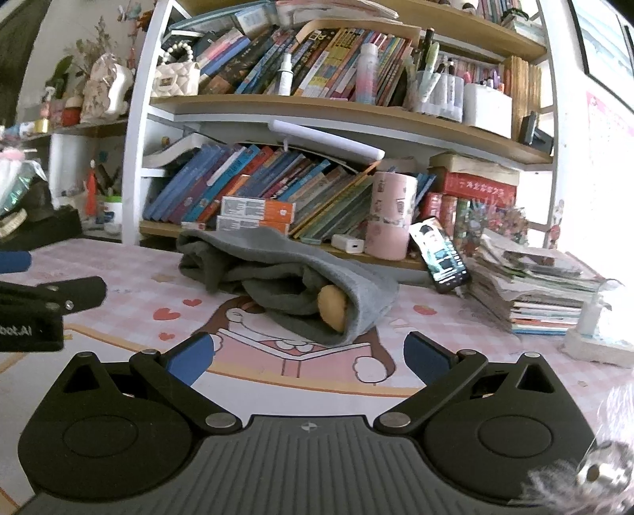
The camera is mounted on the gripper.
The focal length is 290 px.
**Measure the garment @ (x=277, y=273) to the phone @ (x=440, y=256), straight line. In cm, please. Round it.**
My estimate is 36 cm.

**Measure the spot at (x=115, y=303) to the pink cup @ (x=390, y=216), straight line. In cm, please. Round it.**
My estimate is 46 cm.

**Measure the spot at (x=343, y=383) to the spot at (x=157, y=285), straight line. In cm, please. Round it.**
My estimate is 30 cm.

**Measure the spot at (x=550, y=166) to the spot at (x=291, y=304), straight line. In cm, please. Round it.**
My estimate is 63 cm.

**Measure the spot at (x=372, y=231) to the spot at (x=256, y=312), straight line. In cm, please. Round it.**
My estimate is 29 cm.

**I need to know which is nearer the camera, the spot at (x=256, y=312) or the pink cup @ (x=390, y=216).**
The spot at (x=256, y=312) is in front.

**Say which is nearer to the lens: the garment @ (x=277, y=273) or the spot at (x=550, y=166).**
The closer one is the garment @ (x=277, y=273).

**Along the viewing direction, how far away is the phone @ (x=440, y=256) in cm? Round it.**
It's about 54 cm away.

